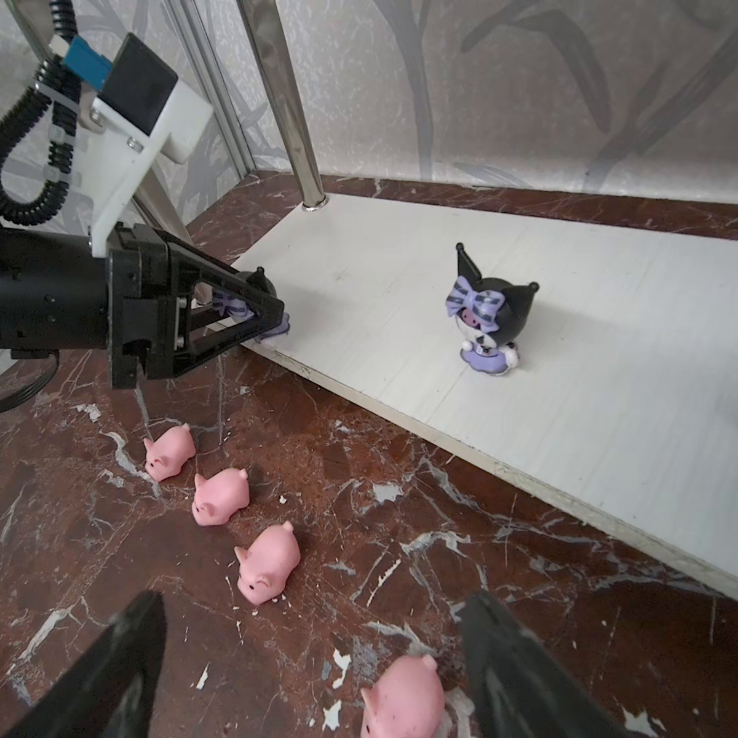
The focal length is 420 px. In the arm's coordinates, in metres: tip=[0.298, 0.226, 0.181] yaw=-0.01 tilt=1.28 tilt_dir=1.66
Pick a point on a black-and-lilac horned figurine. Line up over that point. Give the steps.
Black-and-lilac horned figurine: at (489, 305)
Spot straight below the gripper: (401, 718)
Offset right in the image ≈ 0.084 m
Offset up in the image ≈ 0.143 m
Image right, in the arm's axes = (cos(yaw), sin(yaw)) = (cos(-0.01), sin(-0.01)) = (1.000, -0.010)
Image up, in the arm's axes = (-sin(yaw), cos(yaw)) = (0.010, 1.000)
Move = offset right × image right + offset up × image up = 0.084 × (1.000, -0.010) + 0.143 × (0.010, 1.000) = (0.085, 0.142) m
Target = tip + move = (0.298, 0.226) + (0.085, 0.142) = (0.383, 0.368) m
Distance to move = √(0.085² + 0.142²) = 0.165 m
Lined up before the move (within 0.02 m)? 0.165 ≥ 0.02, so no
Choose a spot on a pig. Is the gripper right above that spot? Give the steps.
Pig: at (268, 562)
Spot straight below the gripper: (401, 718)
Offset right in the image ≈ -0.071 m
Offset up in the image ≈ 0.077 m
Image right, in the arm's axes = (cos(yaw), sin(yaw)) = (cos(-0.01), sin(-0.01)) = (1.000, -0.010)
Image up, in the arm's axes = (-sin(yaw), cos(yaw)) = (0.010, 1.000)
Move = offset right × image right + offset up × image up = -0.071 × (1.000, -0.010) + 0.077 × (0.010, 1.000) = (-0.070, 0.078) m
Target = tip + move = (0.298, 0.226) + (-0.070, 0.078) = (0.228, 0.304) m
Distance to move = √((-0.070)² + 0.078²) = 0.105 m
Lined up (within 0.02 m)? 0.105 ≥ 0.02, so no
